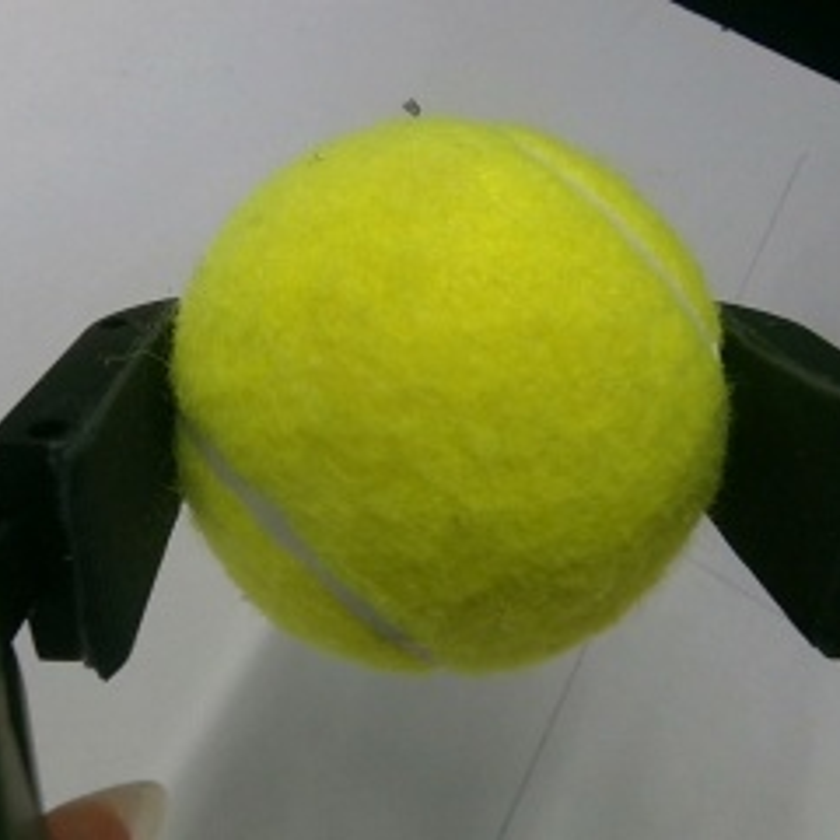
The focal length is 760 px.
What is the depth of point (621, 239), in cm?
8.5
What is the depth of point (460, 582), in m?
0.081
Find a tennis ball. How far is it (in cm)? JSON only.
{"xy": [446, 376], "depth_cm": 7.7}
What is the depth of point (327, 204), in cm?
8.5
